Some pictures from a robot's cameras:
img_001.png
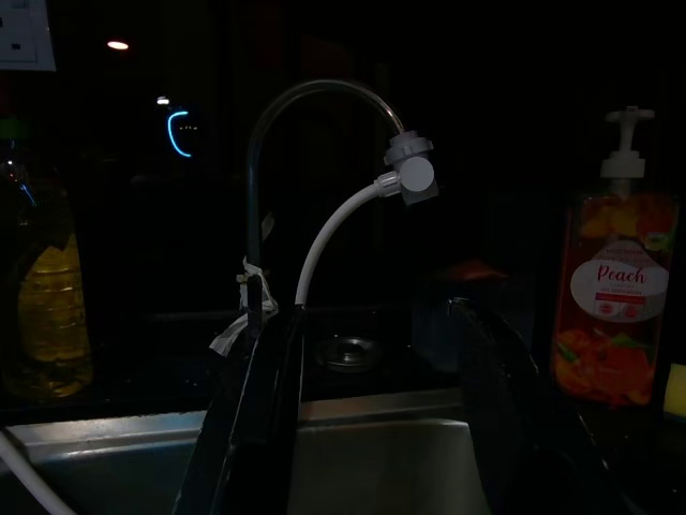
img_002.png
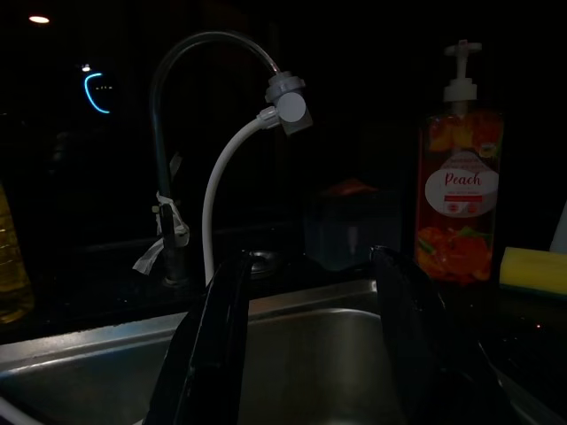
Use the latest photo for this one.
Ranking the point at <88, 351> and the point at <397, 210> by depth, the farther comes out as the point at <397, 210>.
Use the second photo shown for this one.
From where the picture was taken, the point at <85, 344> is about 41.6 cm away.
